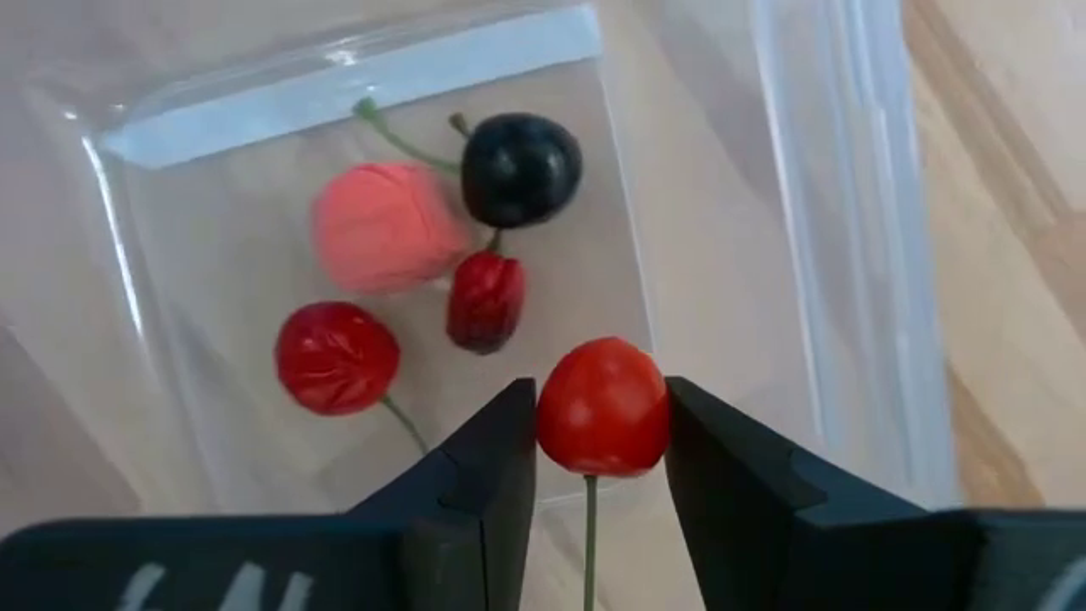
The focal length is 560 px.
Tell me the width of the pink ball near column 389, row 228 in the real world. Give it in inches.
1 in
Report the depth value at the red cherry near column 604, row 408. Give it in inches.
4 in
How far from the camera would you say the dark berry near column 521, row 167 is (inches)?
4 in
